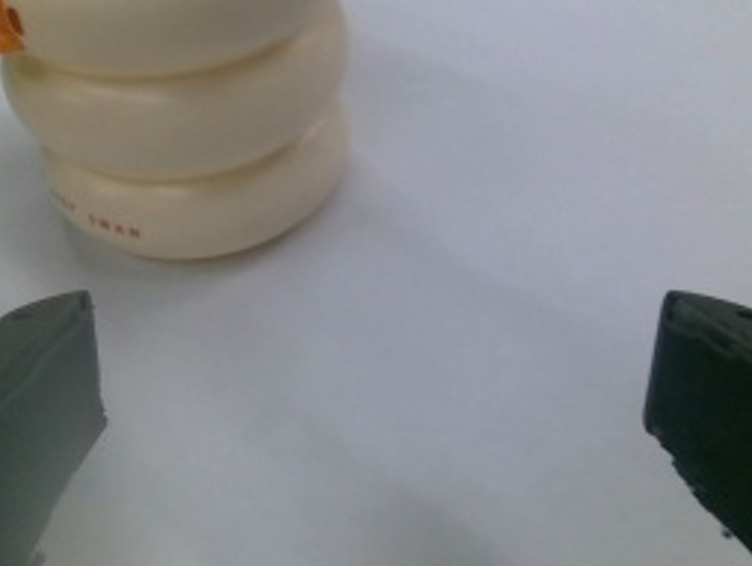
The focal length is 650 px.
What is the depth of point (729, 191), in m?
0.218
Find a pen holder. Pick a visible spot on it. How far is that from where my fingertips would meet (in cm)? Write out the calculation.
Where the fingertips would meet: pixel (366, 315), depth ≈ 11.2 cm
Pen holder: pixel (161, 25), depth ≈ 14.2 cm
Forward = object depth − fingertip depth = 14.2 − 11.2 = 3.0 cm
Right of the fingertips ≈ -4.3 cm
Down from the fingertips ≈ -6.2 cm
Distance = √(forward² + right² + down²) = √(3.0² + (-4.3)² + (-6.2)²) = 8.1 cm
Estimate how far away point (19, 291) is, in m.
0.200
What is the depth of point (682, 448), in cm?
9.0
